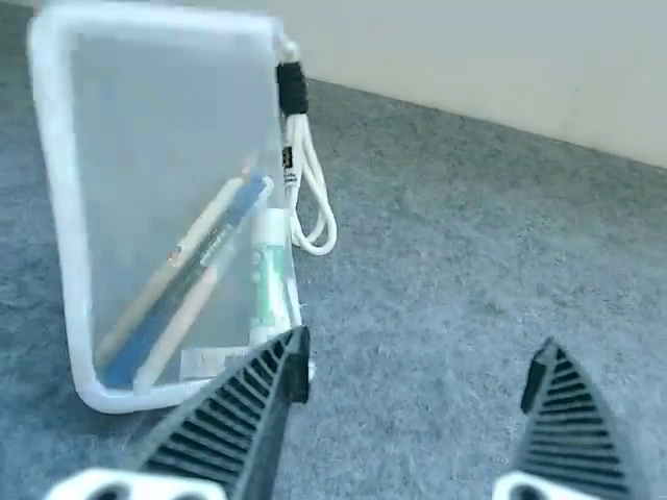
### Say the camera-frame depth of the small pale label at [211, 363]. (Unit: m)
0.268 meters

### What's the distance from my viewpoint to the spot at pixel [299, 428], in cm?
26.3 centimeters

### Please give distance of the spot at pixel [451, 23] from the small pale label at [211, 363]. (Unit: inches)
14.9 inches

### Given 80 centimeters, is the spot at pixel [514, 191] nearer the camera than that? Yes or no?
yes

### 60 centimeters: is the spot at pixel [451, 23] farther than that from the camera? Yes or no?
no

